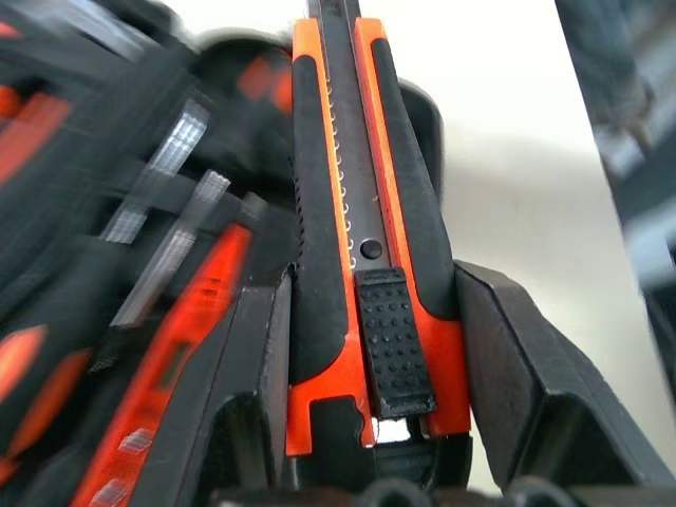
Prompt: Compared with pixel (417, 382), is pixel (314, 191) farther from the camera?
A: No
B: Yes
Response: B: Yes

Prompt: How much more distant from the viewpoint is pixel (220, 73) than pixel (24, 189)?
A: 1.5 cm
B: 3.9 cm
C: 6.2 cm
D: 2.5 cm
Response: C: 6.2 cm

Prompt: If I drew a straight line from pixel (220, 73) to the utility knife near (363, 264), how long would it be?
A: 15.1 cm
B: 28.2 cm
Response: A: 15.1 cm

